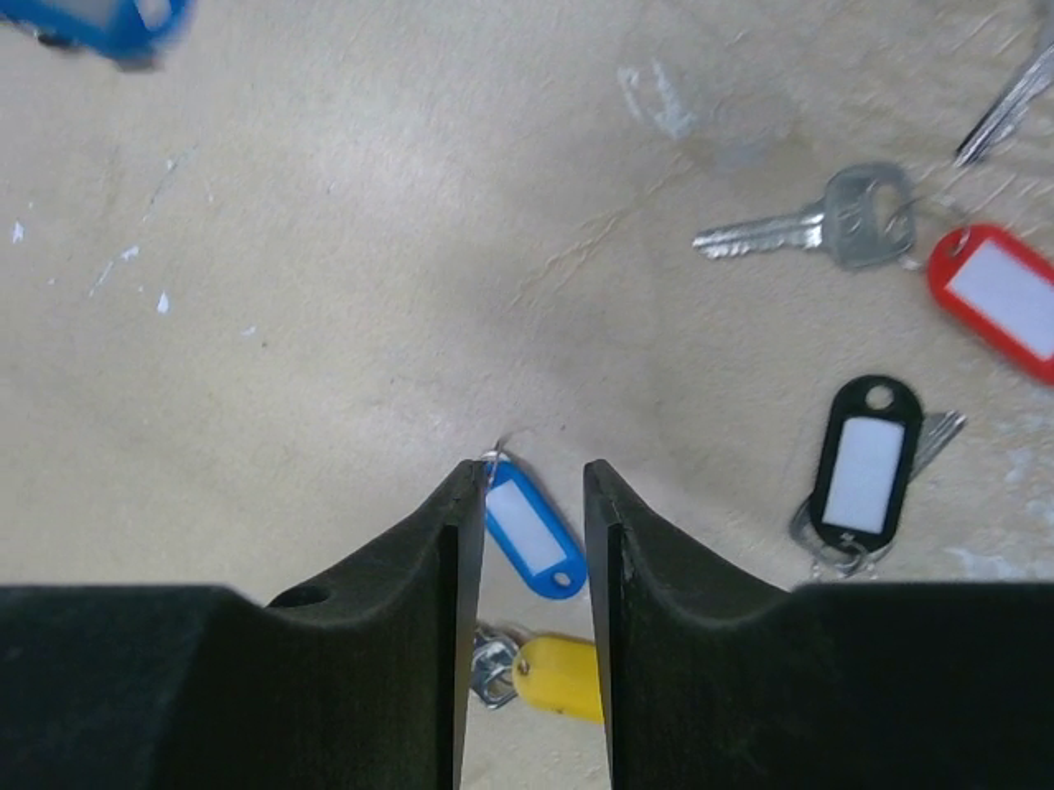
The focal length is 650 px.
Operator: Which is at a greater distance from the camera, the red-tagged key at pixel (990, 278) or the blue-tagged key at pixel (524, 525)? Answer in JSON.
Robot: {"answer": "blue-tagged key"}
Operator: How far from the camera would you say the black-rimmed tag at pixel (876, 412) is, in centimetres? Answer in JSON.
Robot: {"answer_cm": 16.7}
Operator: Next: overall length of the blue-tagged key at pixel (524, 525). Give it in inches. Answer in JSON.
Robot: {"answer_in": 1.8}
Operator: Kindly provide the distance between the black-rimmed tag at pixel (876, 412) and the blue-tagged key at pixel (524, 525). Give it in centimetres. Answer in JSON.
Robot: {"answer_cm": 10.5}
